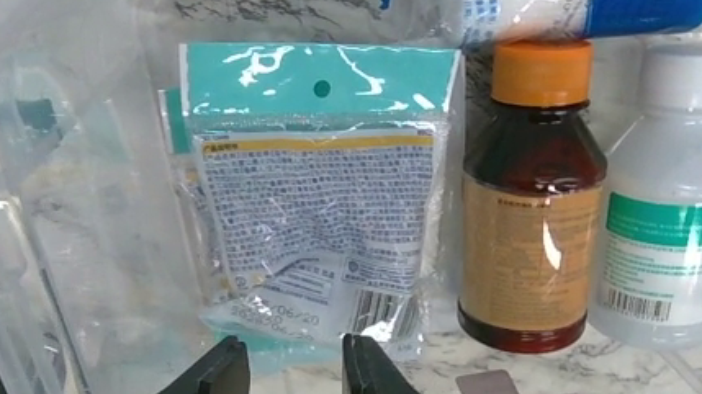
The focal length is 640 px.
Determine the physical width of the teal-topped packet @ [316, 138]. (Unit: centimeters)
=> The span of the teal-topped packet @ [316, 138] from edge to edge is 7.7 cm.
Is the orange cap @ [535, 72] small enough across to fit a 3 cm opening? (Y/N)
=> Y
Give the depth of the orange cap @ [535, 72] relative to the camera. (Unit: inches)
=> Relative to the camera, the orange cap @ [535, 72] sits at a depth of 7.4 in.
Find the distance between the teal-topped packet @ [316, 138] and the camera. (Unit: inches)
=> The teal-topped packet @ [316, 138] lies at roughly 7.3 in from the camera.
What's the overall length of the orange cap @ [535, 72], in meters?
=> The physical length of the orange cap @ [535, 72] comes to roughly 0.027 m.
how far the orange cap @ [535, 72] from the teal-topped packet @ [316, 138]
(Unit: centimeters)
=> The estimated distance from the teal-topped packet @ [316, 138] to the orange cap @ [535, 72] is 6.7 cm.
